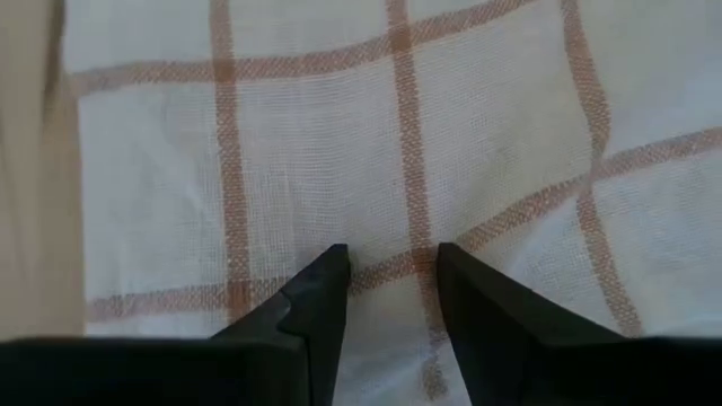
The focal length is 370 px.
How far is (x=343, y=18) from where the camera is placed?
0.111 meters

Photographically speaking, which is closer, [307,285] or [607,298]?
[307,285]

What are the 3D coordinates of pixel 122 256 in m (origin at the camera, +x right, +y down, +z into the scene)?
(-0.071, 0.016, 0.109)

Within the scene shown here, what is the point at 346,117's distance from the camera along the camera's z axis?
111 mm

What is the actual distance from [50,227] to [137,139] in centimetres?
3.8

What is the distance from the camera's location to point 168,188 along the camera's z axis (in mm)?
110

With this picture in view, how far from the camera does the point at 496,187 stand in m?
0.110

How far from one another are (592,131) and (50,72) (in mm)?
166

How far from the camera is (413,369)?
0.110 m

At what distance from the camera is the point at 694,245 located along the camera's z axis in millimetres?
110

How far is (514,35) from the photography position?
4.42 inches

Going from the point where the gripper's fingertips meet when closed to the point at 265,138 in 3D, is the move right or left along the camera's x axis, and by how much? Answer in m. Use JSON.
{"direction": "left", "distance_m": 0.039}

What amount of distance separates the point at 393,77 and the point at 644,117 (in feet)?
0.256

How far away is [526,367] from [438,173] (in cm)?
6.2

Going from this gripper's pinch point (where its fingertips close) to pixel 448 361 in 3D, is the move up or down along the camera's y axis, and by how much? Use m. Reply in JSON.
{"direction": "down", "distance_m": 0.029}

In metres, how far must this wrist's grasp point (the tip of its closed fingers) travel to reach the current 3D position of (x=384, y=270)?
0.004

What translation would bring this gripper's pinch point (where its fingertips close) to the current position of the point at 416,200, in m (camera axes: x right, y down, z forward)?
(0.007, -0.020, 0.001)

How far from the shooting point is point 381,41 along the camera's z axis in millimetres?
112

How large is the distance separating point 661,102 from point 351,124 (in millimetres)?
95

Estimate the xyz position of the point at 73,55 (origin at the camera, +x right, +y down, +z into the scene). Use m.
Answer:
(-0.086, -0.045, 0.109)

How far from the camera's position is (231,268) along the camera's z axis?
109mm

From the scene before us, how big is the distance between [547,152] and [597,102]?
22mm

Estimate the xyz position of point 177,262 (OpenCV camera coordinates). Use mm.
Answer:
(-54, 17, 109)

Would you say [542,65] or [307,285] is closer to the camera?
[307,285]
